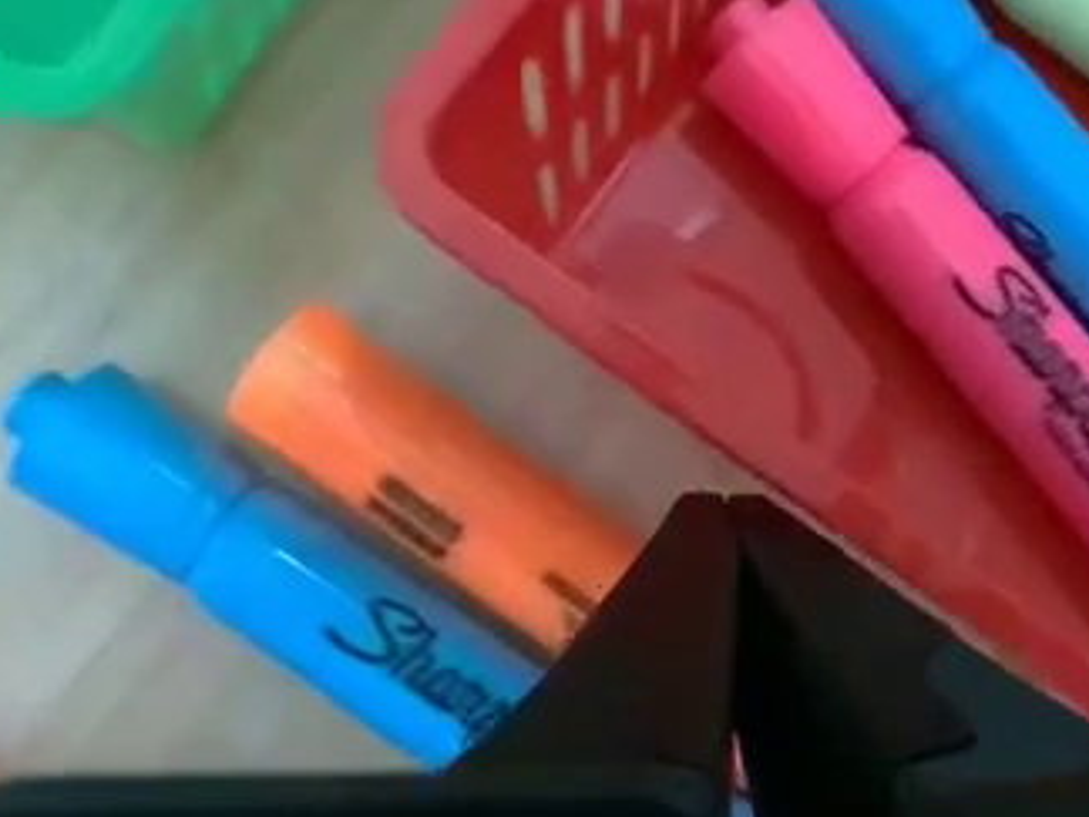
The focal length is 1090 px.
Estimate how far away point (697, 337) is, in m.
0.148
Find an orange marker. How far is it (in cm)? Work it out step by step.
Pixel: (388, 445)
Endpoints: (386, 534), (472, 418)
Span in pixels = sqrt((472 - 386)^2 + (534 - 418)^2) = 144 px
True span: about 1.7 cm
Distance = focal length * true span / span in pixels = 1090 * 1.7 / 144 = 12.9 cm
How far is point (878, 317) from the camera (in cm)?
15.1
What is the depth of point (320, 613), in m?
0.126
